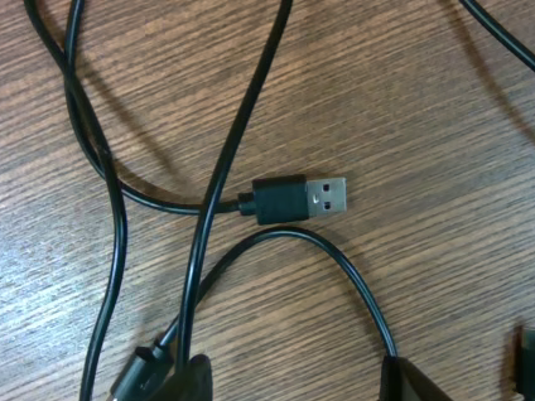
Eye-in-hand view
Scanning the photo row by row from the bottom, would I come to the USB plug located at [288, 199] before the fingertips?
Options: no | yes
no

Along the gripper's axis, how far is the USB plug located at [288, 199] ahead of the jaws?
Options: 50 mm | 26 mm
50 mm

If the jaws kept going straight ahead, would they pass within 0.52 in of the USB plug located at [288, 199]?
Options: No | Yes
No

